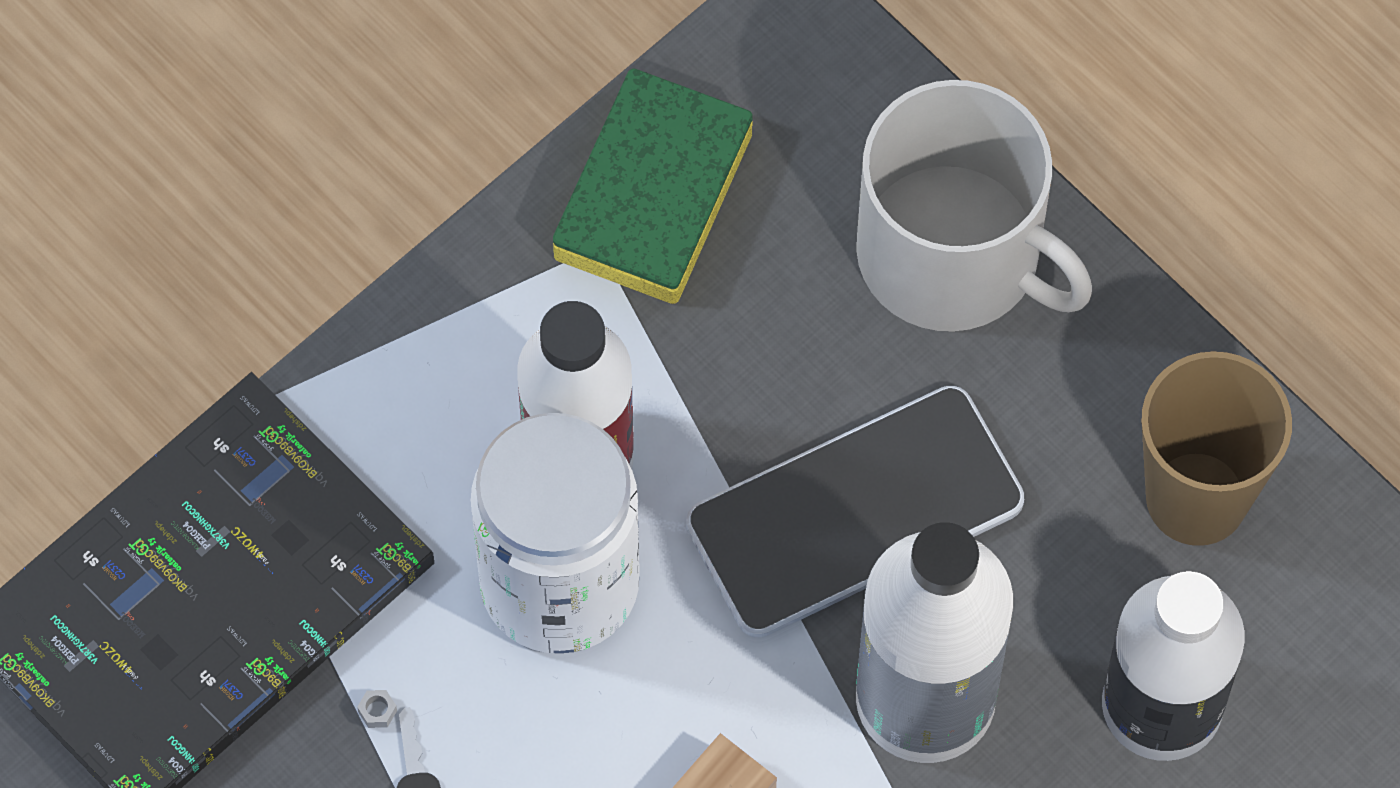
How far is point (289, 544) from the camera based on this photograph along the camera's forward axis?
2.42m

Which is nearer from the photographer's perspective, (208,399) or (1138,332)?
(1138,332)

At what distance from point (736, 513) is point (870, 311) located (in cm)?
12.9

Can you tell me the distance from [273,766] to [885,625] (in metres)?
0.32

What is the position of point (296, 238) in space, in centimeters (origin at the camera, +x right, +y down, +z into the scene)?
(-25.6, -9.8, 320.0)

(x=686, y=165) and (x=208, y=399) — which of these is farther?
(x=208, y=399)

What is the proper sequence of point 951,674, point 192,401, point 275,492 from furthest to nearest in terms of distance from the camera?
point 192,401 > point 275,492 > point 951,674

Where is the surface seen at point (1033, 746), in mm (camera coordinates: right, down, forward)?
(159, 168, 2406)

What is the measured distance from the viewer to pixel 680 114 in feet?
8.21

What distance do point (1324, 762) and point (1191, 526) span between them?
0.13 metres

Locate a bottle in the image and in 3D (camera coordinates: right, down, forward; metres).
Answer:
(1172,666), at (0.215, 0.124, 2.303)

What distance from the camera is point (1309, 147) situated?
3.23 m

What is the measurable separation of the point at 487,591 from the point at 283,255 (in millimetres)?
842

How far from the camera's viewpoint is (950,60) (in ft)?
10.66

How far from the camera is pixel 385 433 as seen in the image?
8.083 ft

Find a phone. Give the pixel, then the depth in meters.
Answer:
[850,508], 2.441 meters

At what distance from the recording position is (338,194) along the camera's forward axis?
321.1cm

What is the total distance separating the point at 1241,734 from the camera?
240.8 centimetres

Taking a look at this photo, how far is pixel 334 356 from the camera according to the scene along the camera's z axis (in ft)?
8.14
